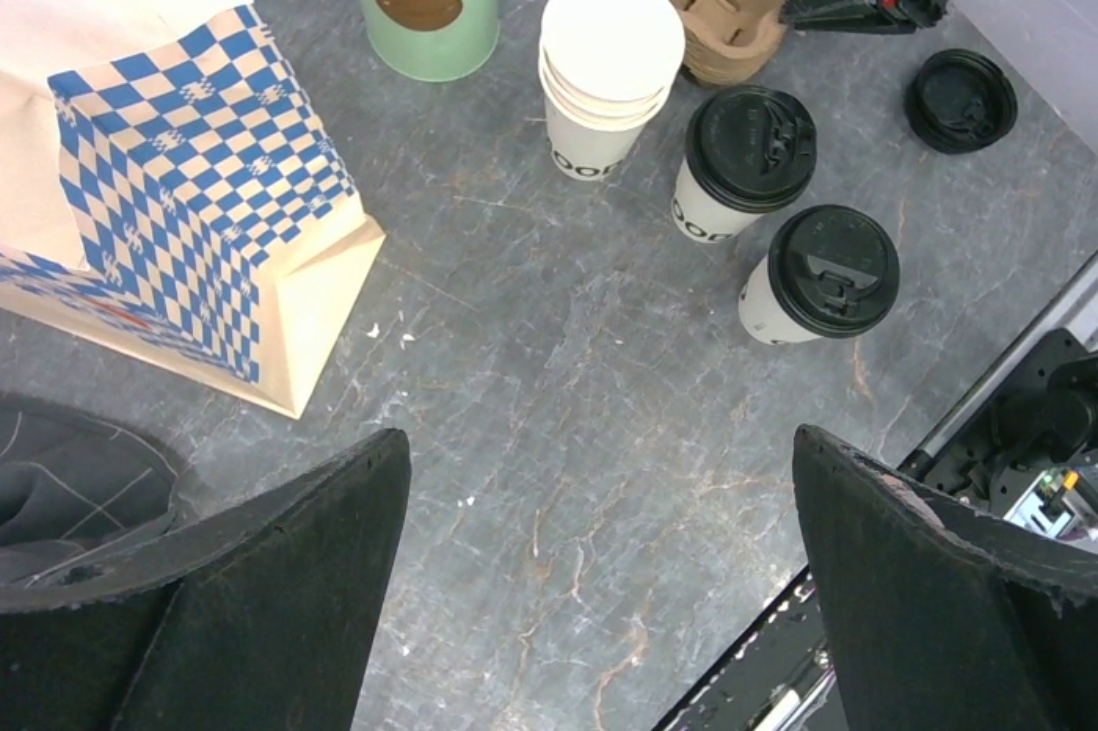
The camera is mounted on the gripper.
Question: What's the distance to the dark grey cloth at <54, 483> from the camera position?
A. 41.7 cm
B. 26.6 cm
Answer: A

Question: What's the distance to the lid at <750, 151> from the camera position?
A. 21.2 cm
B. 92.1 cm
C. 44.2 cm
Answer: C

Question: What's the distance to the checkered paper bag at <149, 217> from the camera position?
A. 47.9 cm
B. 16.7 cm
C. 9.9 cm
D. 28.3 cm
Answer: D

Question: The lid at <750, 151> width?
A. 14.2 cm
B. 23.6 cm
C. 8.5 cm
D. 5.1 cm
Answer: C

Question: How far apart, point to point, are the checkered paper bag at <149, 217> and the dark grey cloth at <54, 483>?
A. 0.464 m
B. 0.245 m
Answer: B

